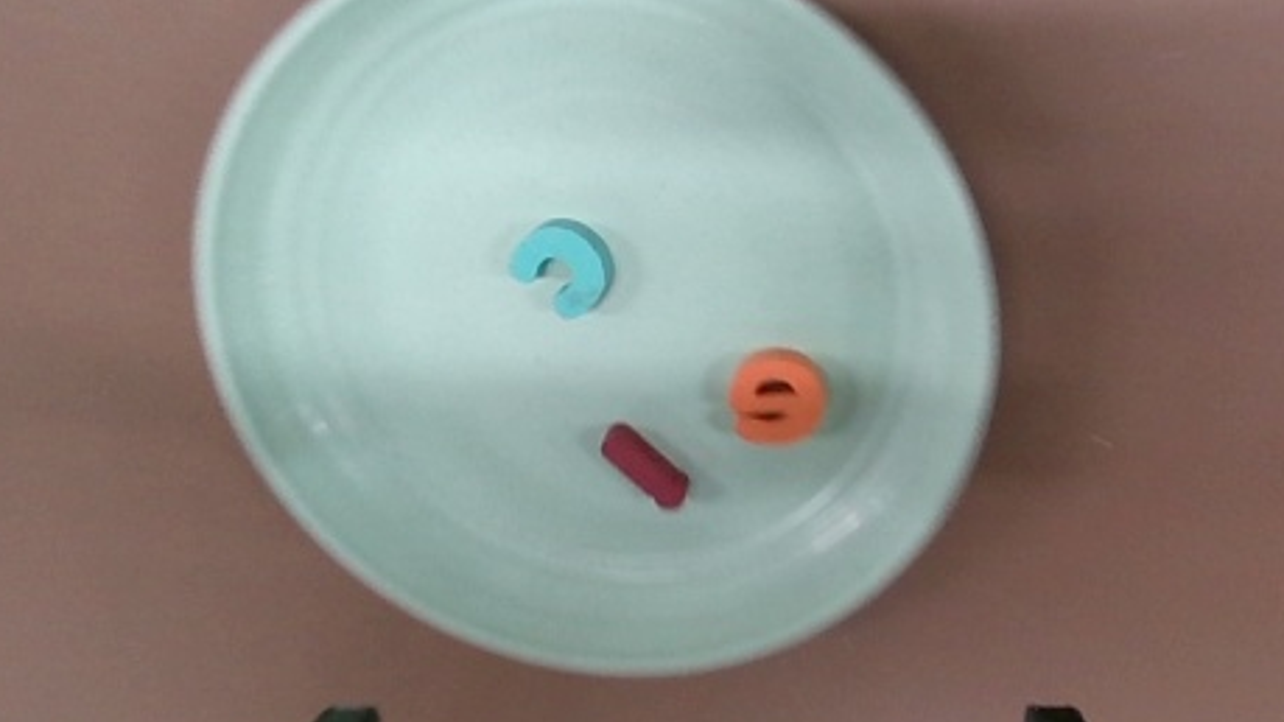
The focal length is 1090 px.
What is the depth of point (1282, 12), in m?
0.251
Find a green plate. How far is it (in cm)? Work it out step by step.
Position in the image: (496, 82)
Edges: (200, 298), (994, 298)
Size in pixels = 994 - 200 = 794 px
Real size ≈ 19.5 cm
Depth = focal length × real size / size in pixels = 1090 × 19.5 / 794 = 26.8 cm
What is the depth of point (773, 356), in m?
0.281
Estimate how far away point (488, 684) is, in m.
0.343
